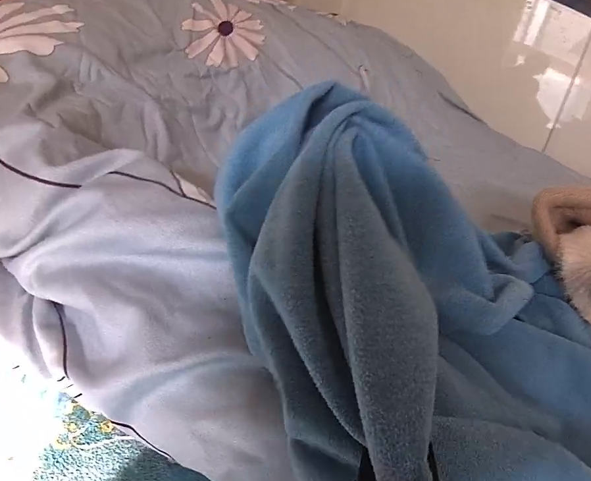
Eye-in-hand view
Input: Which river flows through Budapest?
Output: The Danube
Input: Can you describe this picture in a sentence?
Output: A piece of soft blue fabric is bunched up over a pale grey-blue bedcover with pink flowers on it.
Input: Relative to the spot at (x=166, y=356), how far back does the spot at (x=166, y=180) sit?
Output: 63 mm
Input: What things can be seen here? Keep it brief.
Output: Blue fabric, flowered bedding, fuzzy beige item, shiny tiles, patterned teal material
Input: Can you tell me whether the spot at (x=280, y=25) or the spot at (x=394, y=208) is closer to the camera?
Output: The spot at (x=394, y=208)
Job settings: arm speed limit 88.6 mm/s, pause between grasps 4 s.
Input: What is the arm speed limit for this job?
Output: The arm speed limit is 88.6 mm/s.
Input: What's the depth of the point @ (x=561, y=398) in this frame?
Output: 166 mm
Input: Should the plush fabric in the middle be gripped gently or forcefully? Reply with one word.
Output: Gently
